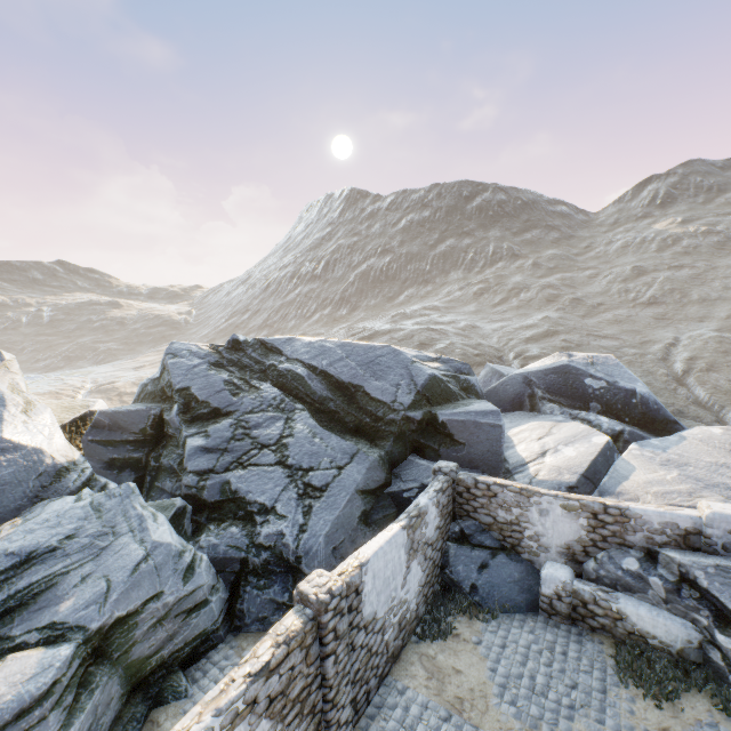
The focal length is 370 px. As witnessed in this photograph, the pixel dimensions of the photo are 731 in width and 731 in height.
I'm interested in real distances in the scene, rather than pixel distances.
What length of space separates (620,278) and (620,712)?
61.5 metres

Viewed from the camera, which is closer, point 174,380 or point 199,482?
point 199,482

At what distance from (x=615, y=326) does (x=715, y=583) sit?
138 ft

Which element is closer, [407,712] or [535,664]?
[407,712]

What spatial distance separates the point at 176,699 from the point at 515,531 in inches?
354

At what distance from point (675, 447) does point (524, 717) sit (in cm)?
1064

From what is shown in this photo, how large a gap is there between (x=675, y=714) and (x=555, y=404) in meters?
11.6

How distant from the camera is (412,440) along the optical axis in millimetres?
13562

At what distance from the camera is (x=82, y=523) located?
29.5 ft

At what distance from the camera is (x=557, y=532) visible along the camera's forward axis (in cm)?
987

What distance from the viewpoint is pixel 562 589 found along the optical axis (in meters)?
9.14

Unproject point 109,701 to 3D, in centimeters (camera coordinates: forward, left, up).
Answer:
(677, 475, -623)

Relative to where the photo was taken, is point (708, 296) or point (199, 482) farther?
point (708, 296)

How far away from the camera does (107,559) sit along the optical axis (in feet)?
26.6

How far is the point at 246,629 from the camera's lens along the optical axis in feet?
30.7

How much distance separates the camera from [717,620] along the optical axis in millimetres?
7602

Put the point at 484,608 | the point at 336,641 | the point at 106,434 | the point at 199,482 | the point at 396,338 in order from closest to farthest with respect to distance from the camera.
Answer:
1. the point at 336,641
2. the point at 484,608
3. the point at 199,482
4. the point at 106,434
5. the point at 396,338

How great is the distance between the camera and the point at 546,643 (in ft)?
28.5

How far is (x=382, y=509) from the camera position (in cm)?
1197

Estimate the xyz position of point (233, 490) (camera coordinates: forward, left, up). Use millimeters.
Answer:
(10883, 3928, -3724)

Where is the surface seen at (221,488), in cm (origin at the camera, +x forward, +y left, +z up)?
(1091, 431, -367)

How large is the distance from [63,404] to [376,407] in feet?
46.0

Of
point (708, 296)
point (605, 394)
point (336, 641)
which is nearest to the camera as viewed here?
point (336, 641)
